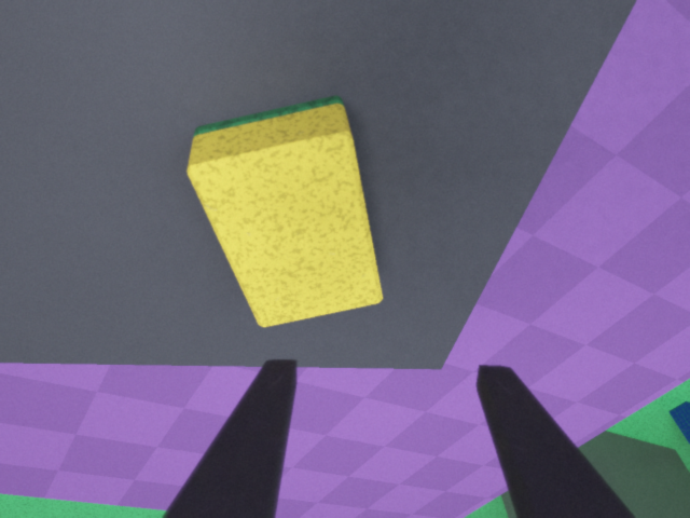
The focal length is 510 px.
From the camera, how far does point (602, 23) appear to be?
19.3cm

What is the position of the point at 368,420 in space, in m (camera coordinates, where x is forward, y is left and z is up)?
(0.374, -0.017, -0.118)

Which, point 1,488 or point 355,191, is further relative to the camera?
point 1,488

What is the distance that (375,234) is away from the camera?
25.1 cm

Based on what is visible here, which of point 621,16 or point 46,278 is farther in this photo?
point 46,278

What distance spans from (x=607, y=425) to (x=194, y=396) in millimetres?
336

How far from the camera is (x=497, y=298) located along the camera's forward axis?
297 mm

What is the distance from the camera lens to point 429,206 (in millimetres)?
243

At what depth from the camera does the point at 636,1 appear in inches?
7.49

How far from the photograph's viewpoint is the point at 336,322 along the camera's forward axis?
0.29 metres

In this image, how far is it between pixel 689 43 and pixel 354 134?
138 mm

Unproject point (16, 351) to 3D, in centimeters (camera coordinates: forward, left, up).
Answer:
(27.7, 17.8, -5.0)

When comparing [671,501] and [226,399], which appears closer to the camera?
[226,399]

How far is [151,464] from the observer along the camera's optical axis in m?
0.38

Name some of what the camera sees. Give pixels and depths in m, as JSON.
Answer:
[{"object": "sponge", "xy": [289, 209], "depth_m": 0.196}]

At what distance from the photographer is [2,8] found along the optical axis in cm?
16.6

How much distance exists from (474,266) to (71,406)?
0.26 metres

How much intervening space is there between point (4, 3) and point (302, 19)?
0.315 feet
